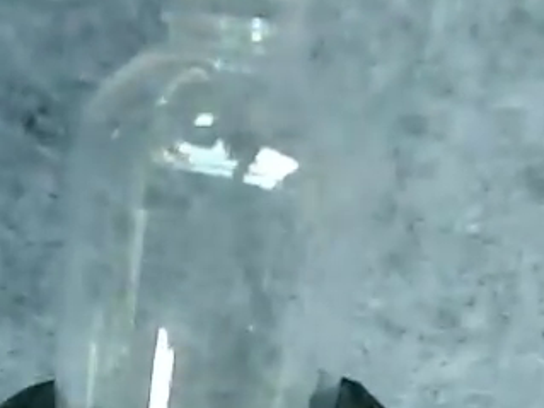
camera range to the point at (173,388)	0.126 m
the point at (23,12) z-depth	0.114 m
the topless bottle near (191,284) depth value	0.121 m
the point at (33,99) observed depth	0.118 m
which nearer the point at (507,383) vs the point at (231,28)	The point at (231,28)
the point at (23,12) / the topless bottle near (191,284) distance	0.048 m
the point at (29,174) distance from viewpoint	0.121 m
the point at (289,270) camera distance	0.122 m
